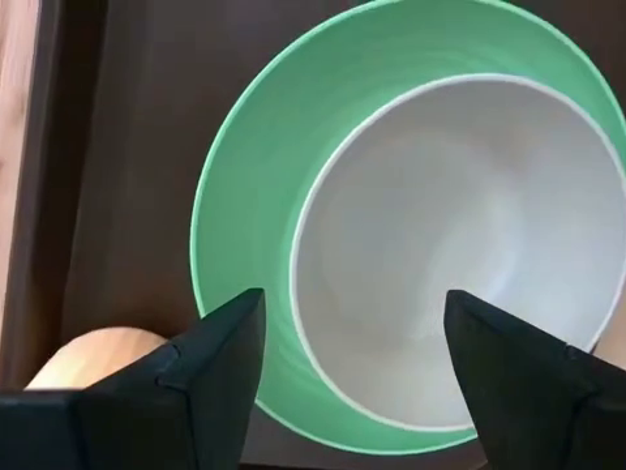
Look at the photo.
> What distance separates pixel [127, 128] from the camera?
About 0.221m
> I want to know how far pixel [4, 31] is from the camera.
About 0.206m
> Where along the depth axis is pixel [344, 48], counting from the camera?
About 0.204m
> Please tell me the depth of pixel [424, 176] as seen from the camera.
About 0.246m
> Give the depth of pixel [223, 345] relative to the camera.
About 0.074m
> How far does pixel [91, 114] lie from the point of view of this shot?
About 0.216m
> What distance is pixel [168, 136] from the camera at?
About 0.225m
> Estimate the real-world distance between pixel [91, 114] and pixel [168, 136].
About 0.038m
